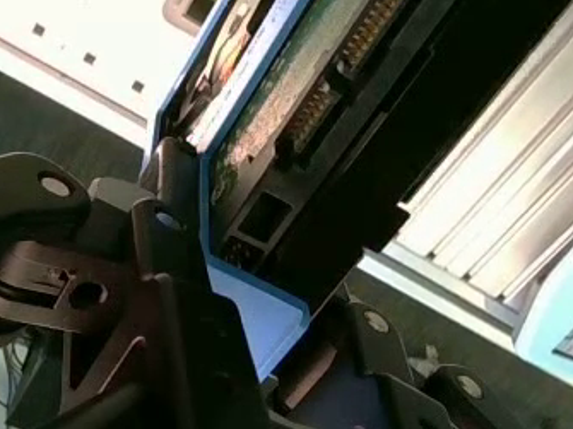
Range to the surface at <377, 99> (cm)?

roughly 12.2 cm

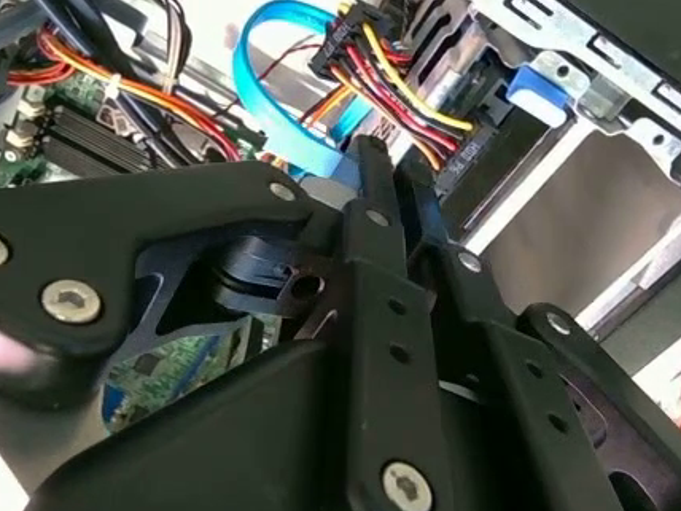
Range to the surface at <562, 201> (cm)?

roughly 28.9 cm

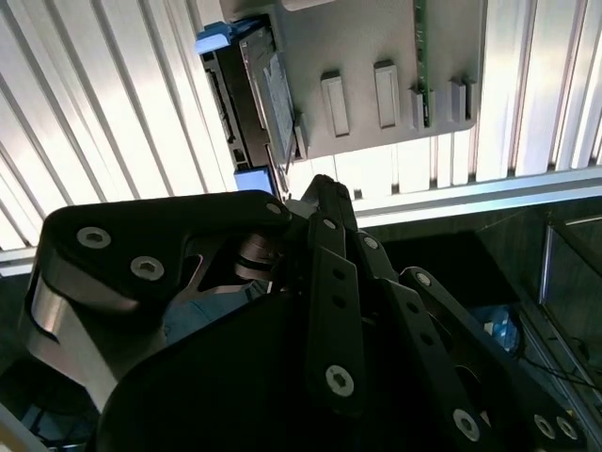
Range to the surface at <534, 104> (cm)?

roughly 34.4 cm

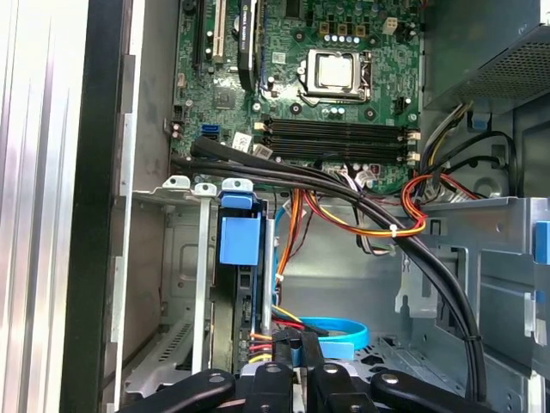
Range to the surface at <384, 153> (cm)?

roughly 33.7 cm

